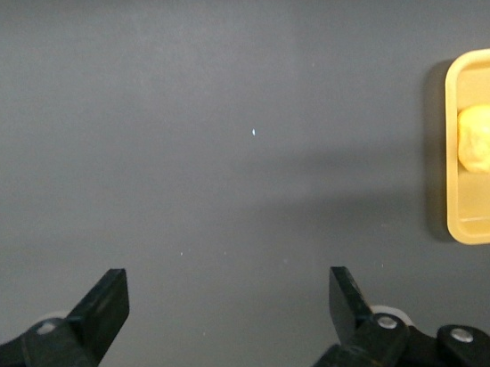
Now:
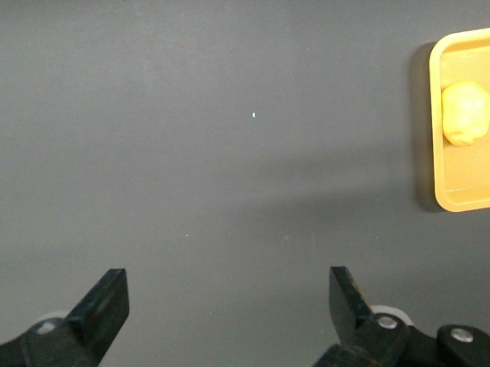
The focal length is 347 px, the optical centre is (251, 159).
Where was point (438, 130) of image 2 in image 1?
[453, 154]
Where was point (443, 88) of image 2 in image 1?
[459, 110]
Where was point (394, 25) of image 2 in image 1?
[407, 40]
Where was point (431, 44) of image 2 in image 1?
[449, 61]
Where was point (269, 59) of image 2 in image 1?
[271, 74]
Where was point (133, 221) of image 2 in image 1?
[127, 236]
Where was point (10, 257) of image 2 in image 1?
[5, 267]
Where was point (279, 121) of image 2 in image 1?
[280, 140]
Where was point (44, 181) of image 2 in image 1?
[39, 192]
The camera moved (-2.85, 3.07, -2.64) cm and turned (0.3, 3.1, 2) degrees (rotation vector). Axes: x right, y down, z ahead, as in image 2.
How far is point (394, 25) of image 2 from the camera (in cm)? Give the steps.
In image 1: (407, 40)
Lens distortion: small
With the camera's turn undone = (407, 40) rotated by (-0.3, -3.1, -2) degrees = (381, 40)
Disparity in y = 40 - 25 = 15 px
Pixels from centre = 40 - 159 = -119 px
Depth = (focal length * move down - pixels from centre * move ahead) / disparity = (347 * 3.07 - (-119) * (-2.64)) / 15 = (1065.29 - 314.16) / 15 = 751.13 / 15 = 50.1 cm
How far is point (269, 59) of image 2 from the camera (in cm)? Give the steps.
In image 1: (271, 74)
Lens distortion: small
With the camera's turn undone = (271, 74) rotated by (-0.3, -3.1, -2) degrees = (249, 76)
Disparity in x = 249 - 269 = -20 px
Pixels from centre = 249 - 251 = -2 px
Depth = (focal length * move right - pixels from centre * move ahead) / disparity = (347 * (-2.85) - (-2) * (-2.64)) / (-20) = (-988.95 - 5.28) / (-20) = -994.23 / (-20) = 49.7 cm
